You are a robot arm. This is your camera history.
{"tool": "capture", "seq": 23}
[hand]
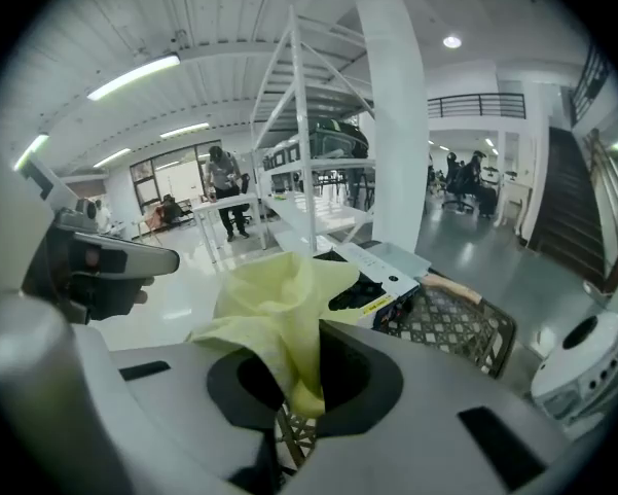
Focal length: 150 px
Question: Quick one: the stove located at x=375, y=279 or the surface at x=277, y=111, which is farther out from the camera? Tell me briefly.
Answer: the surface at x=277, y=111

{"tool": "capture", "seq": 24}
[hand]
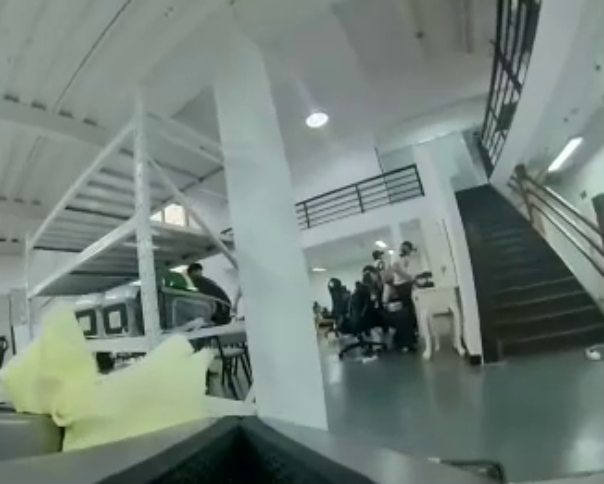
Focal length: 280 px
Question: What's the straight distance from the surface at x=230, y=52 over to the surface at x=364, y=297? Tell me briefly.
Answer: Roughly 3.18m.

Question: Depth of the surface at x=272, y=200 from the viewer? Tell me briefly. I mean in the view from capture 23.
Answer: Roughly 1.96m.

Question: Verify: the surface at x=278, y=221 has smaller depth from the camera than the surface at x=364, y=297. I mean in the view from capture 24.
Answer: Yes

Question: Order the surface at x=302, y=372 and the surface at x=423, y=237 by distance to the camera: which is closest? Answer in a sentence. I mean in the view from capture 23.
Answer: It's the surface at x=302, y=372.

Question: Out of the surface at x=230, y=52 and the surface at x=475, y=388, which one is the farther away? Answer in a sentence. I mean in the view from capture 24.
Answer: The surface at x=475, y=388 lies farther out.

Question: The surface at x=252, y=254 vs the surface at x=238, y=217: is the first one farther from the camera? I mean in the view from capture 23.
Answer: No

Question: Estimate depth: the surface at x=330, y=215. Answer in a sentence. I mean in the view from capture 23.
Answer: Its depth is about 1.20m.

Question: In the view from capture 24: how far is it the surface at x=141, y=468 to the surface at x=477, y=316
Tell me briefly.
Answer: approx 2.98m

